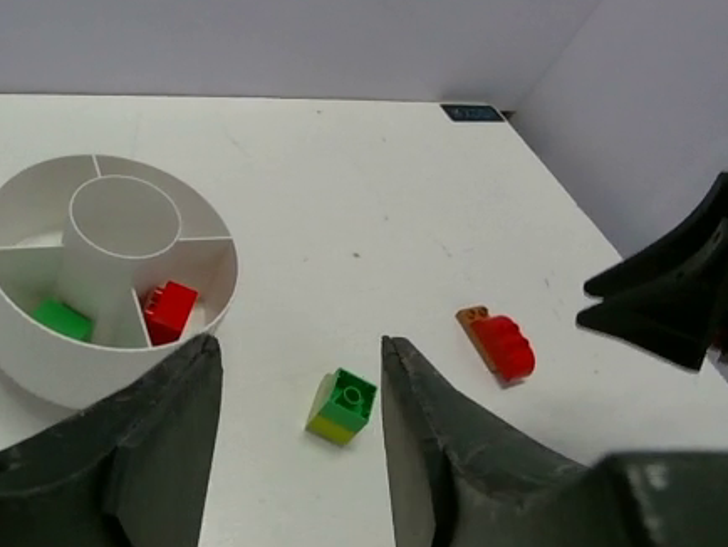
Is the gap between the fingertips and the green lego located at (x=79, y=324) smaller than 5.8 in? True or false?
false
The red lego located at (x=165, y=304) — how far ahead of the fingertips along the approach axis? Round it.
14 cm
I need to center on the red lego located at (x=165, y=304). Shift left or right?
left
